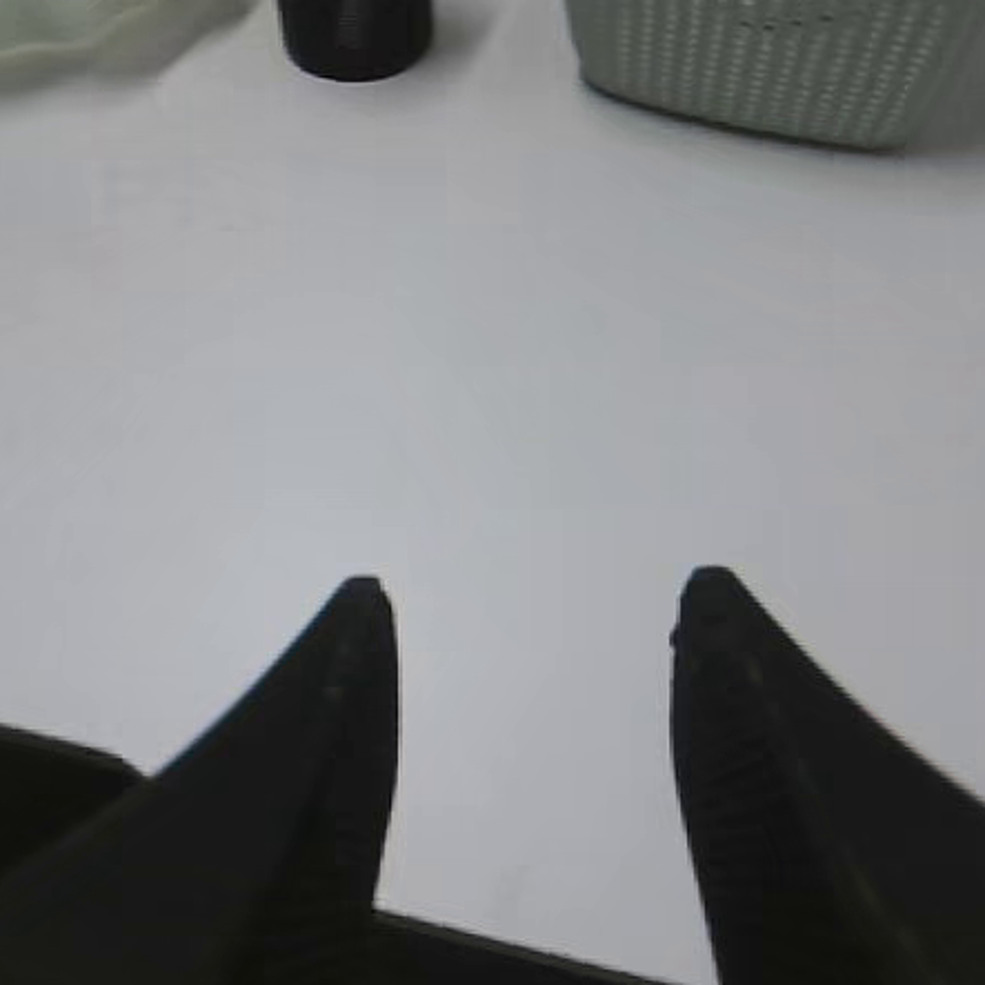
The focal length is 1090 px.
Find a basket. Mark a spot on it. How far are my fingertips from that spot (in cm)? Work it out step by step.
Where the fingertips would meet: at (543, 661), depth ≈ 12.1 cm
Basket: at (797, 30), depth ≈ 45.9 cm
Ahead = object depth - fingertip depth = 45.9 - 12.1 = 33.8 cm
Right of the fingertips ≈ 10.3 cm
Down from the fingertips ≈ -19.4 cm
Distance = sqrt(ahead^2 + right^2 + down^2) = sqrt(33.8^2 + 10.3^2 + (-19.4)^2) = 40.3 cm
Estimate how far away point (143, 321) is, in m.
0.44
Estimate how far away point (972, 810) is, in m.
0.08
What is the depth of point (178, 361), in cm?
42.6
